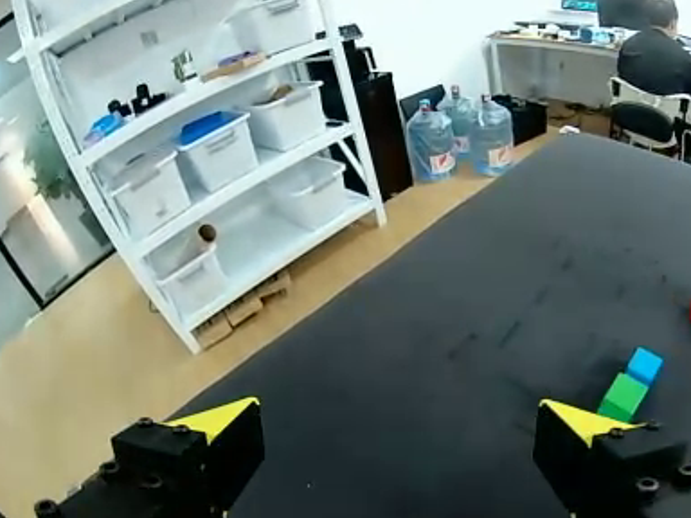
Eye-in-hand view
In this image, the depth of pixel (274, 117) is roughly 144 cm.
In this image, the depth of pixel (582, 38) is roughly 181 cm.
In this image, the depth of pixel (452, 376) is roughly 36 cm.
